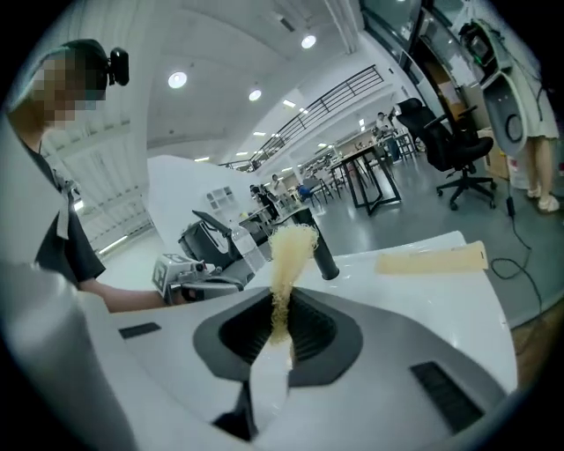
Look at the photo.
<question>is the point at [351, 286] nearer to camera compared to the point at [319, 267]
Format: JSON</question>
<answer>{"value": true}</answer>
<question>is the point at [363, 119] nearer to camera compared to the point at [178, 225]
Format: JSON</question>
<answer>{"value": false}</answer>
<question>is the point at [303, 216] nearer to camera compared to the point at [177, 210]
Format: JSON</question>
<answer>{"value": true}</answer>
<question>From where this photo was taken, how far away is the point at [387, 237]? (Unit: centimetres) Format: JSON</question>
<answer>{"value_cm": 100.0}</answer>
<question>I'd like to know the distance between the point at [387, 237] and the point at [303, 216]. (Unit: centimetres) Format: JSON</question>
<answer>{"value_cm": 116.7}</answer>
